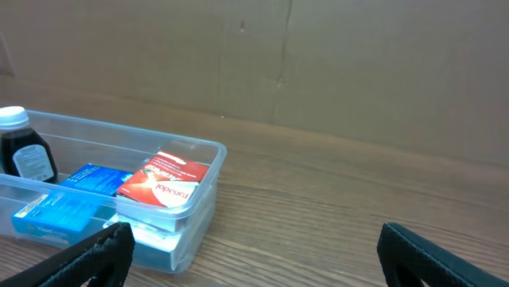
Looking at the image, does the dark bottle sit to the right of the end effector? No
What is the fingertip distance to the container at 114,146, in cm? About 33.7 cm
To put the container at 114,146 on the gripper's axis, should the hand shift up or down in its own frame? Down
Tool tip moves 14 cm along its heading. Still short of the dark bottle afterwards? Yes
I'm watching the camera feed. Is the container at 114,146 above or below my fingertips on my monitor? Above
